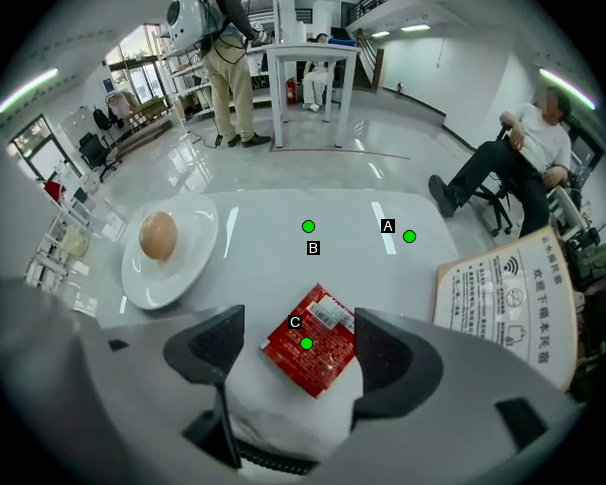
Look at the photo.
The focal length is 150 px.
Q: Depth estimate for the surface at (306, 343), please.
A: 9.3 centimetres
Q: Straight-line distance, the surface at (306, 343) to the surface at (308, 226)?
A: 10.3 centimetres
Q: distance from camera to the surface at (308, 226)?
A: 14.7 centimetres
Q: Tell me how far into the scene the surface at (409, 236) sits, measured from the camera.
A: 14.1 centimetres
